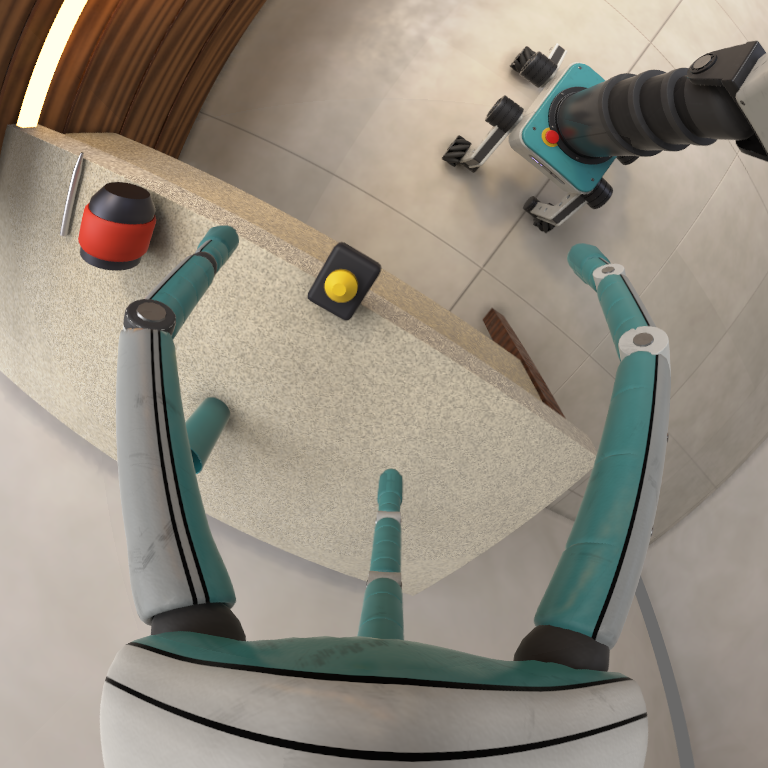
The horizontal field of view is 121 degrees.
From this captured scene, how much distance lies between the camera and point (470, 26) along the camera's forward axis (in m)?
0.74

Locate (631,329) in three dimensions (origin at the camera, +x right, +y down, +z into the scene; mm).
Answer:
(66, -15, 81)

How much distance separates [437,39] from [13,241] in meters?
1.28

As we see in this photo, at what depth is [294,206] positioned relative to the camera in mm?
1118

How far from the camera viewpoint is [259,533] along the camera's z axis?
0.80 meters

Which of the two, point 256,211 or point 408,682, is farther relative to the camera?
point 256,211

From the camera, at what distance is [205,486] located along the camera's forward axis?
719 millimetres

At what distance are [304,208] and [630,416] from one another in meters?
1.26

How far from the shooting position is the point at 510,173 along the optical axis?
3.330 feet

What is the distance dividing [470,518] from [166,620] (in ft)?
2.47

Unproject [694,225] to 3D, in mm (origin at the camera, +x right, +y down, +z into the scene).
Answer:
(1258, -642, 992)

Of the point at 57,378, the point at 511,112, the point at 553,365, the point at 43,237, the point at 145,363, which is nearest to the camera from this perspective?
the point at 145,363

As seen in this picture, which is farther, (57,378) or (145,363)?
(57,378)

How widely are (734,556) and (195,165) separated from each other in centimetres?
358.2

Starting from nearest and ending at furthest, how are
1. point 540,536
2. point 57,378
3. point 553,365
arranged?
1. point 57,378
2. point 553,365
3. point 540,536

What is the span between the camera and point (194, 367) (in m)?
0.56

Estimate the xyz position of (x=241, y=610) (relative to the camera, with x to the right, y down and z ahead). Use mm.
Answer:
(-333, 529, 690)

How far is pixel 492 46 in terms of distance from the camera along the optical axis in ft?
2.55

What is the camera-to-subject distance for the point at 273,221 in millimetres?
669

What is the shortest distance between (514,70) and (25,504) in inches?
70.84

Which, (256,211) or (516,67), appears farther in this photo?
(516,67)

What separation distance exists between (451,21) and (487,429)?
1.25 metres

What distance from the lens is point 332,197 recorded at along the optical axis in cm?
109.9
